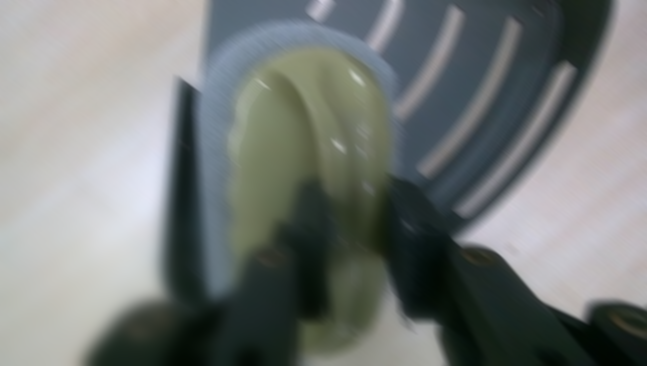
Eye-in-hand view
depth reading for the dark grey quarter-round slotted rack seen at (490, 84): 21.8 centimeters
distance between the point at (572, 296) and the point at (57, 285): 35.5 centimeters
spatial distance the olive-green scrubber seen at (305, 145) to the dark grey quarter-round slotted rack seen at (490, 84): 17.0 centimeters
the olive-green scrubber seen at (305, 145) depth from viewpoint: 10.7 centimeters
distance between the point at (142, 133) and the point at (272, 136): 13.2 centimeters
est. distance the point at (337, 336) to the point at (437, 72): 17.5 centimeters
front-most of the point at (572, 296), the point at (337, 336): the point at (337, 336)
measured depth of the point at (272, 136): 10.7 centimeters
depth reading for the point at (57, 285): 20.4 centimeters
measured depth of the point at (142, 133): 19.9 centimeters
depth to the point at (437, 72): 21.4 centimeters
